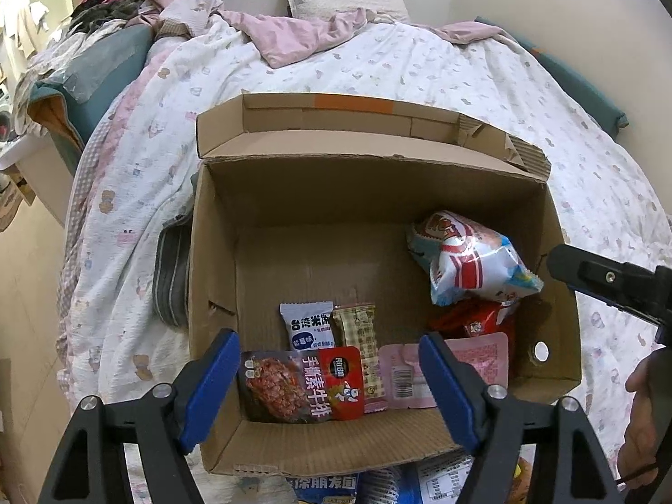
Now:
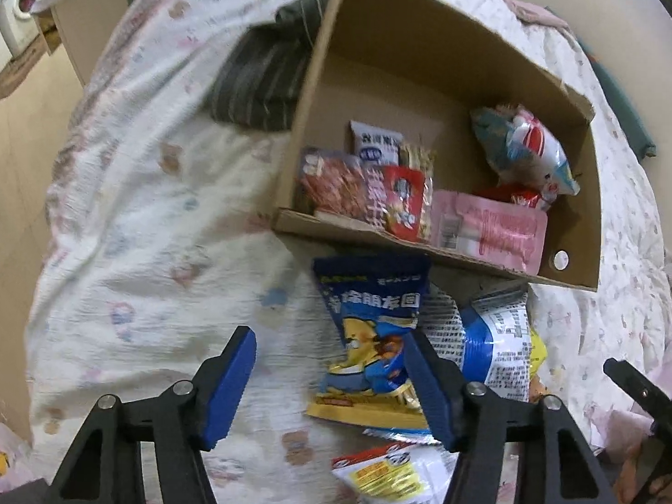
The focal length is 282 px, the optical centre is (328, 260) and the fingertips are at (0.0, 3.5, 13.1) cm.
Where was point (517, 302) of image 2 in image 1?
[458, 462]
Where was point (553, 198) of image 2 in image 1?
[516, 302]
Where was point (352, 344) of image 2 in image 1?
out of view
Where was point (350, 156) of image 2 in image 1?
[283, 351]
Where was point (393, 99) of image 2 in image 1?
[318, 260]
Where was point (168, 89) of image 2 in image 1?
[122, 293]
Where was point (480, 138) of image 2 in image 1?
[420, 263]
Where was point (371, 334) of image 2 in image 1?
out of view
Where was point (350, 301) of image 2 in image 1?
[300, 487]
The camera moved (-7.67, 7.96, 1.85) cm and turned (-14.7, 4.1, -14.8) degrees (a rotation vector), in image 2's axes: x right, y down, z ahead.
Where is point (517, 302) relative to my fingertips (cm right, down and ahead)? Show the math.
In image 1: (458, 462)
Lens distortion: too large to triangulate
Depth by eye ≈ 14.5 cm
Right of the camera ≈ 11.7 cm
Down from the camera ≈ 2.6 cm
Offset = (right, down, depth) − fingertips = (11.7, 2.6, 14.5) − (0.0, 3.5, 13.1) = (11.7, -0.9, 1.4) cm
Would the fingertips close on that exact spot? no
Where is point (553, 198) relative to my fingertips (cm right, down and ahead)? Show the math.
In image 1: (516, 302)
Lens distortion: too large to triangulate
Depth by eye ≈ 21.0 cm
Right of the camera ≈ 22.6 cm
Down from the camera ≈ -6.3 cm
Offset = (right, down, depth) − fingertips = (22.6, -6.3, 21.0) − (0.0, 3.5, 13.1) = (22.6, -9.8, 7.9) cm
Would the fingertips close on that exact spot? no
